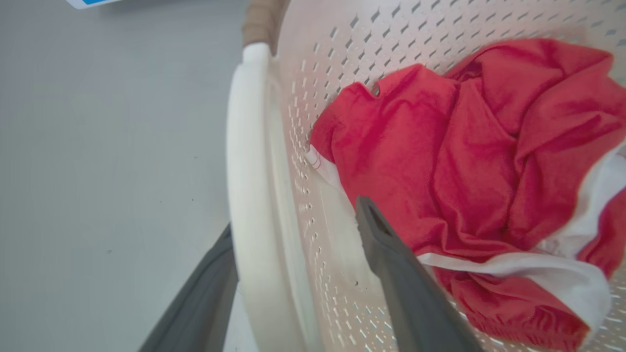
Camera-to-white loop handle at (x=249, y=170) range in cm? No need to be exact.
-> 6 cm
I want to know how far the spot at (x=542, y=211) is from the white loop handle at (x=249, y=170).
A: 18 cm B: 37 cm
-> A: 18 cm
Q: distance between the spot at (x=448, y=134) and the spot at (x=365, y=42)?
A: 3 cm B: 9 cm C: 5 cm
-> B: 9 cm
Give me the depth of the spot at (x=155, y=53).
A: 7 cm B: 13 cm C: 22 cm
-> C: 22 cm
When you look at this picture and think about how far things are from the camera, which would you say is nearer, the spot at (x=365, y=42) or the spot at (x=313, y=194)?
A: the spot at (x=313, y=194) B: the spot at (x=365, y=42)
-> B: the spot at (x=365, y=42)
